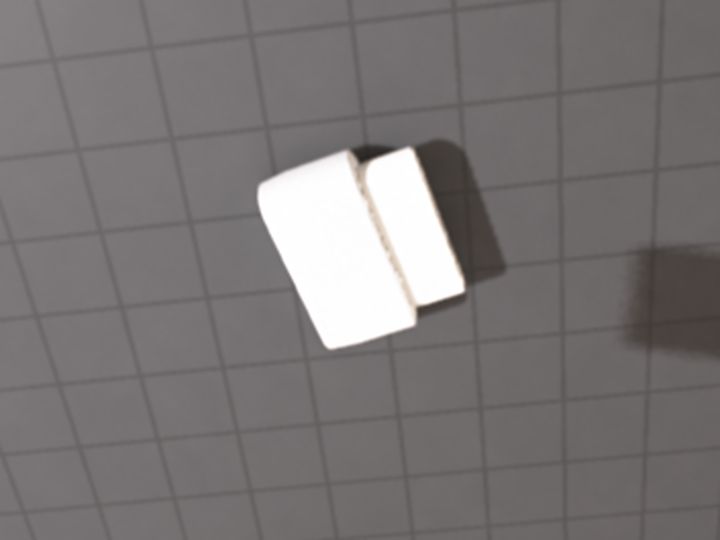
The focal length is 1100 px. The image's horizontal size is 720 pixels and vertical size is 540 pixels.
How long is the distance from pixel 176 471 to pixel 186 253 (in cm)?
6.3

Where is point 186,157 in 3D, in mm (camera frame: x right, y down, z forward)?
(-35, -23, 222)

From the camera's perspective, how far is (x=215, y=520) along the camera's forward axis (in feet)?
0.905

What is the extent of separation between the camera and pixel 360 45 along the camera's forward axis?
21.1 cm

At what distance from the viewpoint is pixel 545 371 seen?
253mm

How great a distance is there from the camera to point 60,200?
0.227 metres

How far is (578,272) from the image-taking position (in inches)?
9.41

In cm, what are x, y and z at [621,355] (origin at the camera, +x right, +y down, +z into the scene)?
(5.9, 1.9, 25.1)

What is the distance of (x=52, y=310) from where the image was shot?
24.1 centimetres

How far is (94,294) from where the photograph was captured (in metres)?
0.239

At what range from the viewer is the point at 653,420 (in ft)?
0.858

